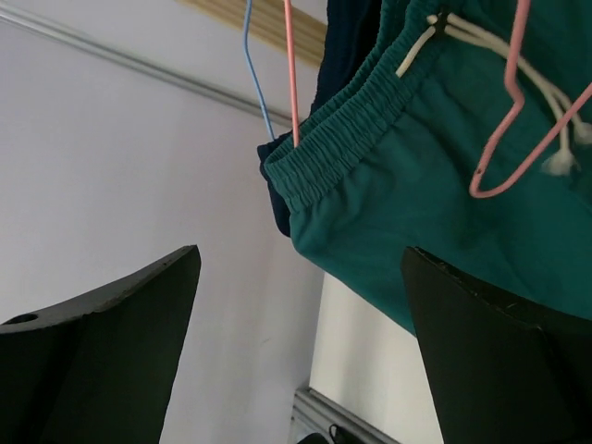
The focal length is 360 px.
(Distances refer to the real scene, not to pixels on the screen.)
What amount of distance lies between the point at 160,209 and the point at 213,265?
182 millimetres

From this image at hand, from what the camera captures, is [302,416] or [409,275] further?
[302,416]

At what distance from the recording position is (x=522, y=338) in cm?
7.1

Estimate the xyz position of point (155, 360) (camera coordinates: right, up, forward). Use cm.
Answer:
(-4.2, -4.3, 10.1)

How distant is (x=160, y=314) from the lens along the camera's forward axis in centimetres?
10.4

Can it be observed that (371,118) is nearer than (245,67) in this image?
Yes

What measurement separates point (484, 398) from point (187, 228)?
2.759 feet

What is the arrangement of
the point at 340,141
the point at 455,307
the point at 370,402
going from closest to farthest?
the point at 455,307 < the point at 340,141 < the point at 370,402

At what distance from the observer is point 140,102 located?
83.6 cm

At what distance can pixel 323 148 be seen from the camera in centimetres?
28.9

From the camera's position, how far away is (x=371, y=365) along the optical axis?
751mm

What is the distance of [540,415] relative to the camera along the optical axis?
6.6 centimetres

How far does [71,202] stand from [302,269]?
0.576 metres

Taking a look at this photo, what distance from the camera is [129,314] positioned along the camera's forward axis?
0.286 feet

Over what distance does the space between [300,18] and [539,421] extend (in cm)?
68.2

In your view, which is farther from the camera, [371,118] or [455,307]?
[371,118]

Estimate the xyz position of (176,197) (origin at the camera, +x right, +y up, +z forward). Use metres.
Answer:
(-0.301, 0.029, 0.857)

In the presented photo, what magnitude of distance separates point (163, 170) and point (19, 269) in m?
0.345

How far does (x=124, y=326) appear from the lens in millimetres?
85

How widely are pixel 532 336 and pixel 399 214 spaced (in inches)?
9.64

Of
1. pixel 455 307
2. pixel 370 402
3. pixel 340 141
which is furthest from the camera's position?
pixel 370 402

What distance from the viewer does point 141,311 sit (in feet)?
0.306

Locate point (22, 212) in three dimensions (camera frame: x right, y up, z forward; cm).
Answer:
(-55.1, -0.8, 69.9)
